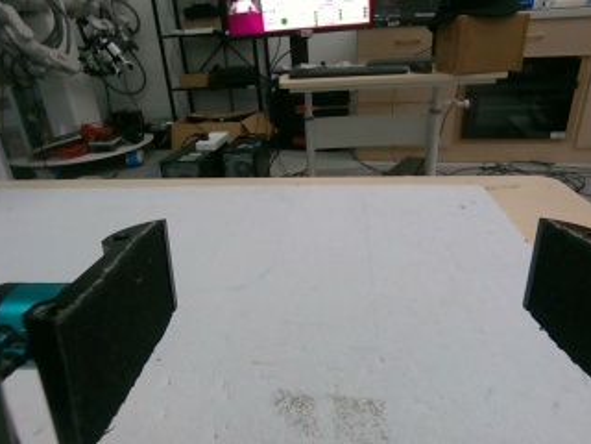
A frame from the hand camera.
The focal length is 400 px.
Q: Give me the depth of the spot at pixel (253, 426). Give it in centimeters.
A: 16.6 cm.
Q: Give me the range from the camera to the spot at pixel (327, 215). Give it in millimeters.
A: 357 mm.
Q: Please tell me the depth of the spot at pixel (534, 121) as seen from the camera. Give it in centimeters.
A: 240.7 cm.
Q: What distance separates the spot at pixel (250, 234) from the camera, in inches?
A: 13.1 in.
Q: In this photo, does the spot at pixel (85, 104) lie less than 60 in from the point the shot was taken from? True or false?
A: False.
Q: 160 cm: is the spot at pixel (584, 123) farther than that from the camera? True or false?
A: True.
